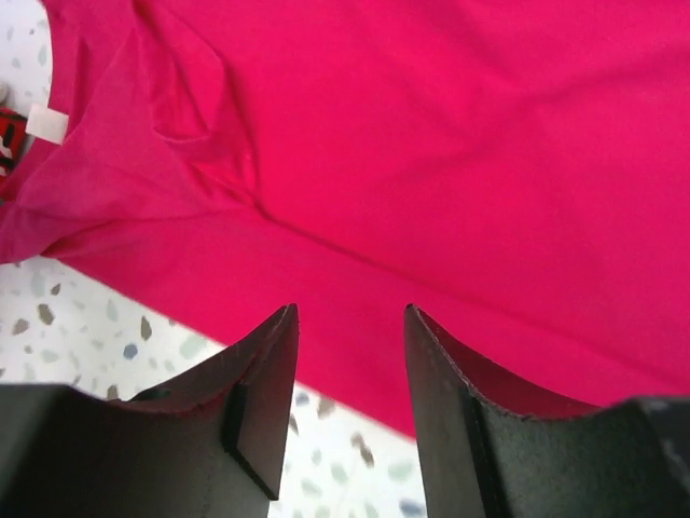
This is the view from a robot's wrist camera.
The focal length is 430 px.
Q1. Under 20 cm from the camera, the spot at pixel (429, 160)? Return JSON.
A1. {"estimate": false}

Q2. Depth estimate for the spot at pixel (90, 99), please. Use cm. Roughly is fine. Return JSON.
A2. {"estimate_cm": 34}

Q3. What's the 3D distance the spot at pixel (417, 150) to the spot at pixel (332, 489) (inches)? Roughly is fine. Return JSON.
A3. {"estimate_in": 10}

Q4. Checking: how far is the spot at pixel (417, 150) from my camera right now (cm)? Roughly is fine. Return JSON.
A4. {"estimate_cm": 27}

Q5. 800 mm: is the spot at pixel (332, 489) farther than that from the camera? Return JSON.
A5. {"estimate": false}

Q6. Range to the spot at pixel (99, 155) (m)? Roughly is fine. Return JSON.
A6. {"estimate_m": 0.33}

